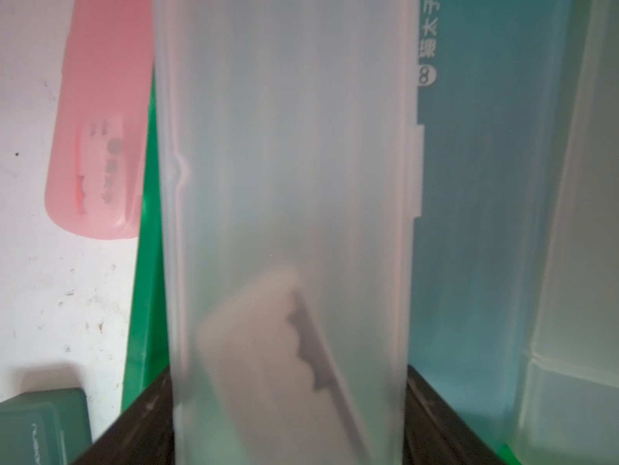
Relative to the camera, the surface at column 74, row 49 sits at a depth of 182 mm.
Relative to the camera, the surface at column 132, row 243 sits at a depth of 172 mm.
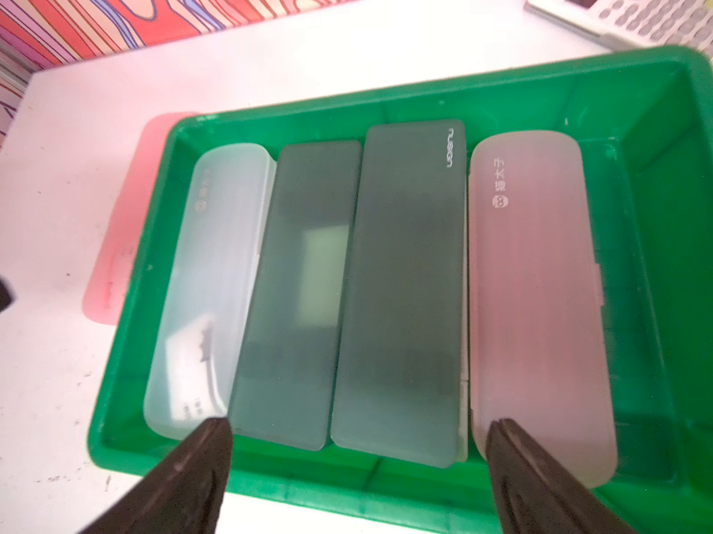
Relative to the camera, the surface at column 449, row 488 sits at a depth of 157 mm.
Relative to the camera, the surface at column 665, row 91 sits at a depth of 177 mm.
